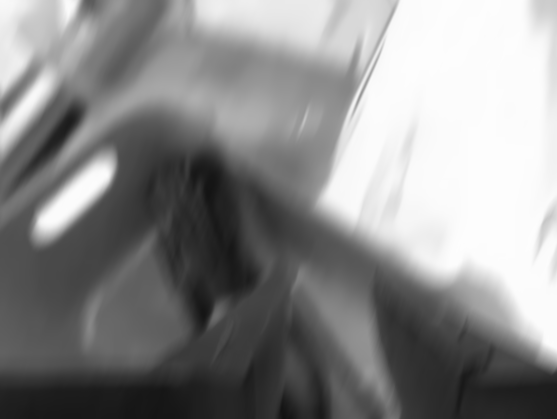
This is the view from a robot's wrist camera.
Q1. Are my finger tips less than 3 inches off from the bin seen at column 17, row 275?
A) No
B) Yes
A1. A

